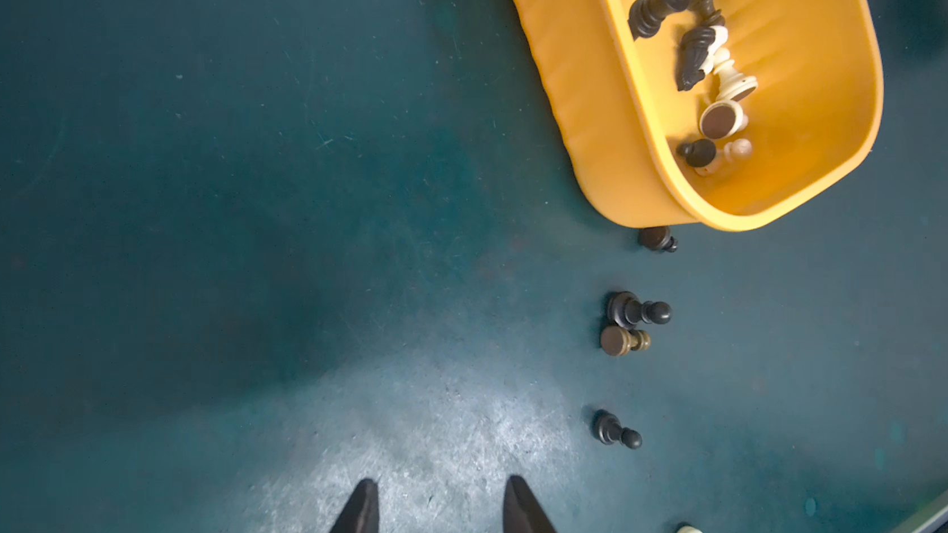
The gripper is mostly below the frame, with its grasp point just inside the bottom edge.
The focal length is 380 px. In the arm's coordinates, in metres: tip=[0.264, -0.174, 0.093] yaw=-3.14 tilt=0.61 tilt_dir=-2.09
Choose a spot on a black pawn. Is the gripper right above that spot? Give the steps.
Black pawn: pixel (611, 432)
Going straight down, the gripper lands at: (380, 422)
Offset right in the picture: about 0.122 m
Offset up in the picture: about -0.014 m
Picture right, in the arm's axes = (cos(yaw), sin(yaw)) = (cos(-3.14), sin(-3.14)) = (-1.000, -0.002)
Picture up, in the arm's axes = (-sin(yaw), cos(yaw)) = (0.002, -1.000)
Move = offset right * picture right + offset up * picture up = 0.122 * (-1.000, -0.002) + (-0.014) * (0.002, -1.000) = (-0.122, 0.014) m
Target = tip + move = (0.264, -0.174) + (-0.122, 0.014) = (0.142, -0.160) m
Length of the move = sqrt((-0.122)^2 + 0.014^2) = 0.123 m
Lined up (within 0.02 m)? 0.123 >= 0.02, so no
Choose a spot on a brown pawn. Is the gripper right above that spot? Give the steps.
Brown pawn: pixel (622, 340)
Going straight down, the gripper lands at: (380, 422)
Offset right in the picture: about 0.125 m
Offset up in the picture: about 0.032 m
Picture right, in the arm's axes = (cos(yaw), sin(yaw)) = (cos(-3.14), sin(-3.14)) = (-1.000, -0.002)
Picture up, in the arm's axes = (-sin(yaw), cos(yaw)) = (0.002, -1.000)
Move = offset right * picture right + offset up * picture up = 0.125 * (-1.000, -0.002) + 0.032 * (0.002, -1.000) = (-0.125, -0.032) m
Target = tip + move = (0.264, -0.174) + (-0.125, -0.032) = (0.139, -0.206) m
Length of the move = sqrt((-0.125)^2 + (-0.032)^2) = 0.129 m
Lined up (within 0.02 m)? 0.129 >= 0.02, so no
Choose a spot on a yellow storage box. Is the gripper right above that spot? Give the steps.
Yellow storage box: pixel (803, 40)
Going straight down, the gripper lands at: (380, 422)
Offset right in the picture: about 0.224 m
Offset up in the picture: about 0.186 m
Picture right, in the arm's axes = (cos(yaw), sin(yaw)) = (cos(-3.14), sin(-3.14)) = (-1.000, -0.002)
Picture up, in the arm's axes = (-sin(yaw), cos(yaw)) = (0.002, -1.000)
Move = offset right * picture right + offset up * picture up = 0.224 * (-1.000, -0.002) + 0.186 * (0.002, -1.000) = (-0.224, -0.186) m
Target = tip + move = (0.264, -0.174) + (-0.224, -0.186) = (0.040, -0.360) m
Length of the move = sqrt((-0.224)^2 + (-0.186)^2) = 0.291 m
Lined up (within 0.02 m)? 0.291 >= 0.02, so no
